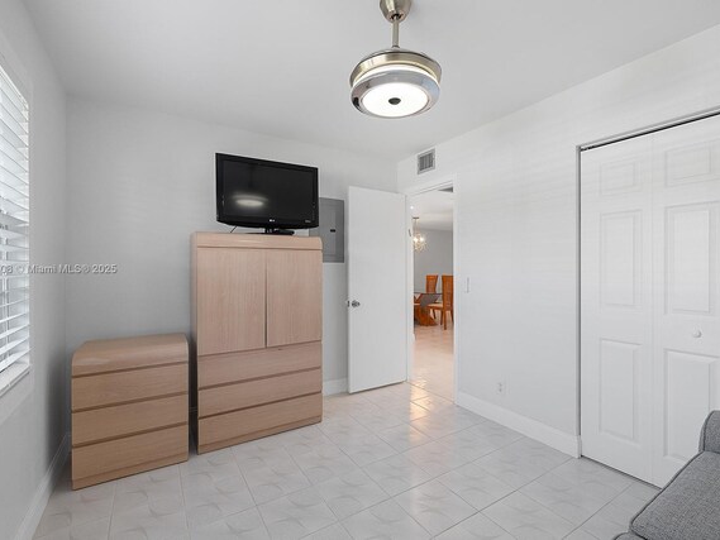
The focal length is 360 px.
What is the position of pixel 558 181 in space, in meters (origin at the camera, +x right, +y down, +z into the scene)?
(1.40, -0.62, 2.53)

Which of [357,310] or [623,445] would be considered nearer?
[623,445]

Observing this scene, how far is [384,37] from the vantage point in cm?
190

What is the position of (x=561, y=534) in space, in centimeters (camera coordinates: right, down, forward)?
(96, 126, 171)

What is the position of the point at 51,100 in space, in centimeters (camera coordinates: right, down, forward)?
(-185, -101, 215)

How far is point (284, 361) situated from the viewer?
2.80 m

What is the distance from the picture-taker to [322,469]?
7.47ft

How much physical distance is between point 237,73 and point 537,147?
215cm

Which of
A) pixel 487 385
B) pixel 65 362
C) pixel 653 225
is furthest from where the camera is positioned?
pixel 487 385

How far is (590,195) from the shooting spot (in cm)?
238

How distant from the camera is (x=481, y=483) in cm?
213

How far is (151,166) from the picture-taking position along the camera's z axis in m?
2.81

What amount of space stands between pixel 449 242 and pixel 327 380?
807 cm

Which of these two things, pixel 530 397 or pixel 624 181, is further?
pixel 530 397

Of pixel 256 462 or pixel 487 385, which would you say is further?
pixel 487 385

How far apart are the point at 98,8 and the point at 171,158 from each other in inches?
49.8

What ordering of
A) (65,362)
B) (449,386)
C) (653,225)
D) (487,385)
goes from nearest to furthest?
(653,225)
(65,362)
(487,385)
(449,386)

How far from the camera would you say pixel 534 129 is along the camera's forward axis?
268 cm

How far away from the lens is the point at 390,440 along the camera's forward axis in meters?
2.66

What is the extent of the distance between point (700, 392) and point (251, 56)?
10.1 feet

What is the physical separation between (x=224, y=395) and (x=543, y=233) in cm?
258

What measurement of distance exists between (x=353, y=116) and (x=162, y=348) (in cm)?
221

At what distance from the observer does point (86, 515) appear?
185 centimetres
